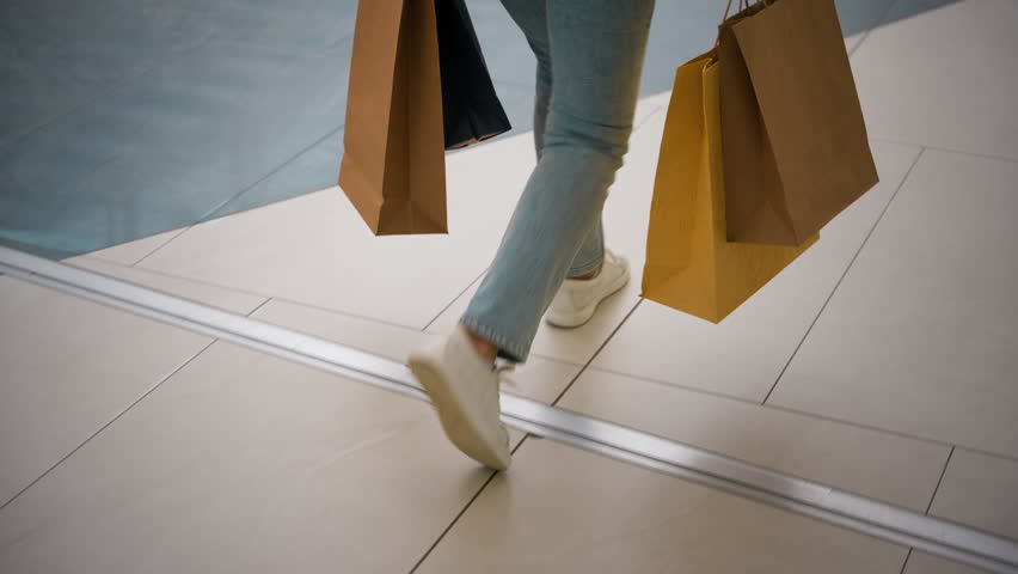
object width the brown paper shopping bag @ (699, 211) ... 0.8 feet
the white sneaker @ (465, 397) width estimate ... 0.3 feet
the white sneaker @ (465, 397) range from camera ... 7.2 feet
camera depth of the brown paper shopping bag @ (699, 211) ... 7.5 feet
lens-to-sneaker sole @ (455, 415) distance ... 7.3 feet
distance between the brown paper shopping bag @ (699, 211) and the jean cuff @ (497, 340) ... 1.3 feet
